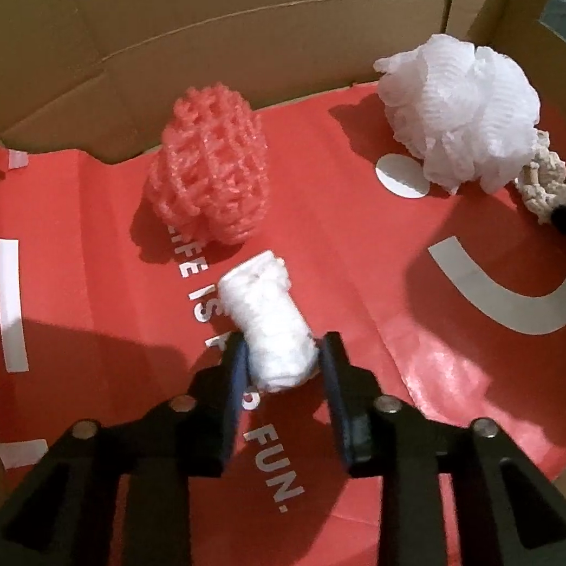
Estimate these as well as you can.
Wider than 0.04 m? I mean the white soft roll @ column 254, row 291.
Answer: nope
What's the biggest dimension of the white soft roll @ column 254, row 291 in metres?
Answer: 0.050
